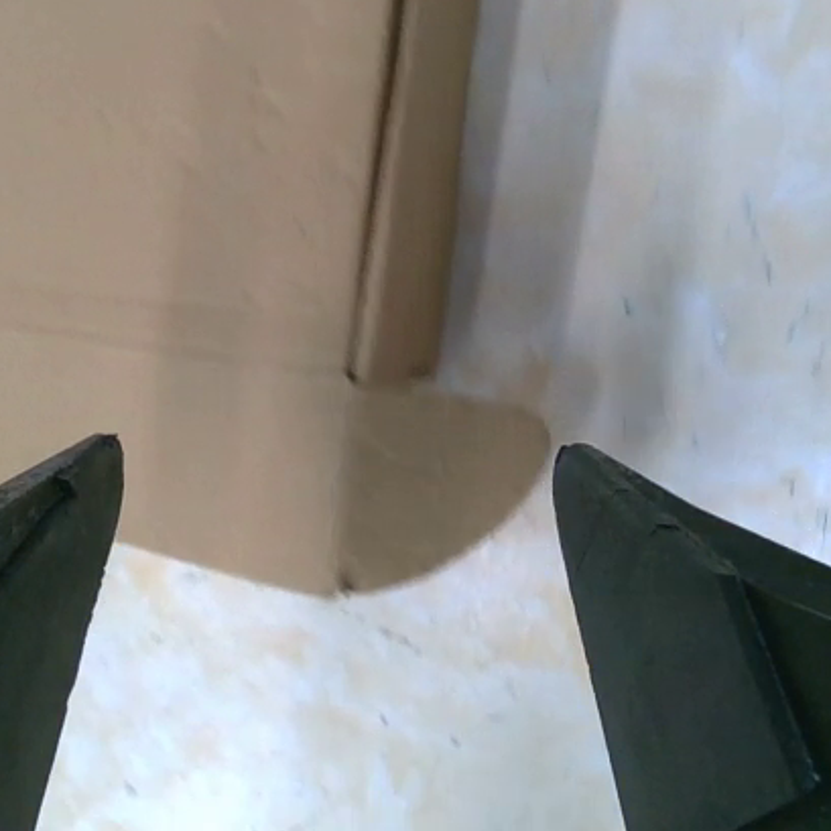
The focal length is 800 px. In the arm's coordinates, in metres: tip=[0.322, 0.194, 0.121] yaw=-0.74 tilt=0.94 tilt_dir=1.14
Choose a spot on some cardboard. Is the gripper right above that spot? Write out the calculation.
Cardboard: pixel (102, 133)
Going straight down, the gripper lands at: (469, 425)
Gap right in the image: about -0.088 m
Gap up in the image: about 0.083 m
Image right, in the arm's axes = (cos(yaw), sin(yaw)) = (cos(-0.74), sin(-0.74)) = (0.738, -0.674)
Image up, in the arm's axes = (-sin(yaw), cos(yaw)) = (0.674, 0.738)
Move = gap right * image right + gap up * image up = -0.088 * (0.738, -0.674) + 0.083 * (0.674, 0.738) = (-0.009, 0.121) m
Target = tip + move = (0.322, 0.194) + (-0.009, 0.121) = (0.313, 0.315) m
Distance to move = sqrt((-0.009)^2 + 0.121^2) = 0.121 m
Lined up (within 0.02 m)? 0.121 >= 0.02, so no
